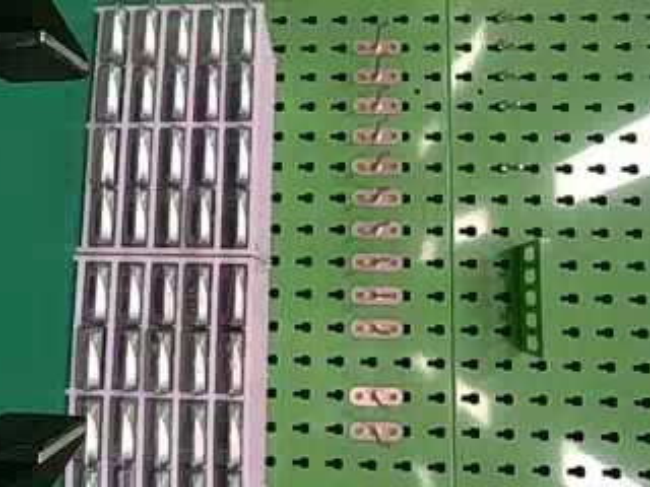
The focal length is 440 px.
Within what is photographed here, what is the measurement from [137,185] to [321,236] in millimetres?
279

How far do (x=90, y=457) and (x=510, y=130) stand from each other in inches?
29.03

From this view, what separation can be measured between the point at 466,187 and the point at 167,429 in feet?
1.764

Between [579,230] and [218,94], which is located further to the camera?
[579,230]

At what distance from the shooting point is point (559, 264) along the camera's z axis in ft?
2.216

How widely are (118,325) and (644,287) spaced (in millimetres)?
740

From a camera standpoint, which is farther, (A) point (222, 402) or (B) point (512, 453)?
(B) point (512, 453)

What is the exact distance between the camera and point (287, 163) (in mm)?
695

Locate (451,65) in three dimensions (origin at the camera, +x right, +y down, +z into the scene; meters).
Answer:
(0.201, -0.284, 0.711)

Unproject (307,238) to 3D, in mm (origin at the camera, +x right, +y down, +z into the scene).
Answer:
(-28, -8, 682)

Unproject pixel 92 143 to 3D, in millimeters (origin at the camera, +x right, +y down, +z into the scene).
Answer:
(-298, -129, 545)

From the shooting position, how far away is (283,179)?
692 mm

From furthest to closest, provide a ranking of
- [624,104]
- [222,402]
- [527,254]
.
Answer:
[624,104] → [527,254] → [222,402]

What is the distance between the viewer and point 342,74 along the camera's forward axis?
2.343 feet

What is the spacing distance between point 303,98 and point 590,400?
2.061ft

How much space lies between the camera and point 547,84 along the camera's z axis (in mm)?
706

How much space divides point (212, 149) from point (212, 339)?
233mm

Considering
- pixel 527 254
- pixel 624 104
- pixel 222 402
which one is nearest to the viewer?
pixel 222 402

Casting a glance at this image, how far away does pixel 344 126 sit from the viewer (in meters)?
0.701

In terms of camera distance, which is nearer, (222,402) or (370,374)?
(222,402)

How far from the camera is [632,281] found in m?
0.671

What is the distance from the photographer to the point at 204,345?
506mm

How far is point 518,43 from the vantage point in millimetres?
714
